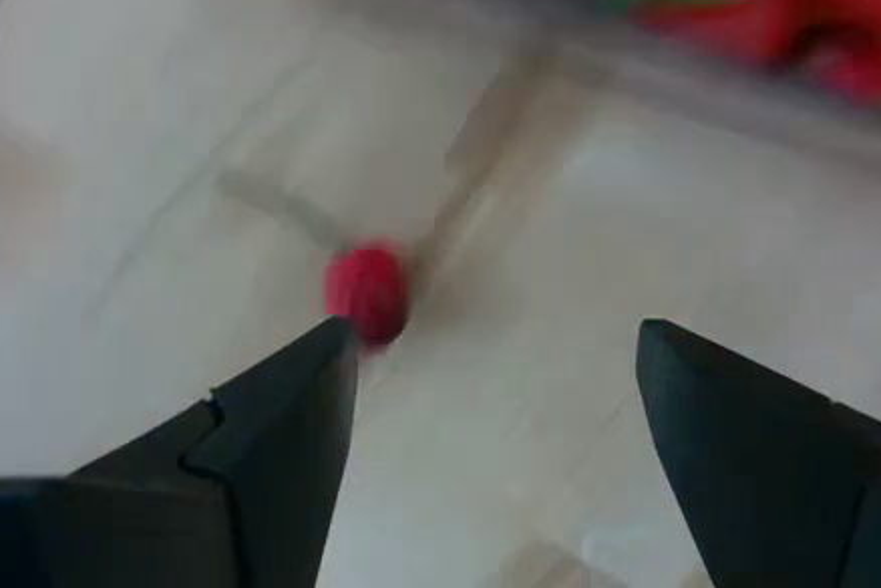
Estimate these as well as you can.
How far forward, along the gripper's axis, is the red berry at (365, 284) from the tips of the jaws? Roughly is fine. Around 3 cm to go.
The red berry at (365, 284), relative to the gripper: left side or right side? Should be left.
